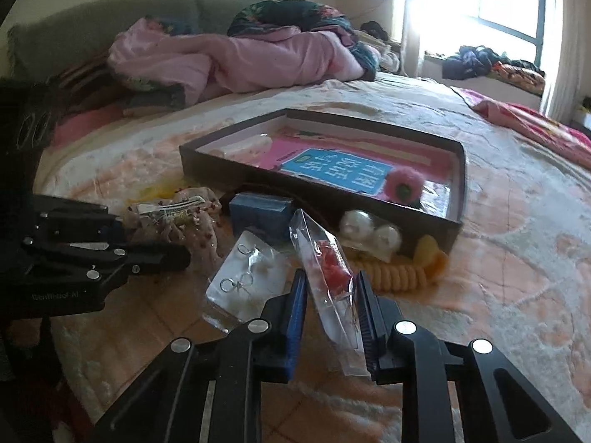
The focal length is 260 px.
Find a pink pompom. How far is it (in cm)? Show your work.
Location: (404, 184)
Edge pixels: (385, 180), (423, 190)
Span in the image = √((423 − 385)² + (190 − 180)²) = 39 px
True span ≈ 3.6 cm
Depth = focal length × true span / span in the image = 260 × 3.6 / 39 = 24.0 cm
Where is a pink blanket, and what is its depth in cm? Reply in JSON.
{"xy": [211, 66], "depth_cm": 64.2}
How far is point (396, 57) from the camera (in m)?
2.014
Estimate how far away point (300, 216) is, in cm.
14.7
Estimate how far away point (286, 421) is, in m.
0.088
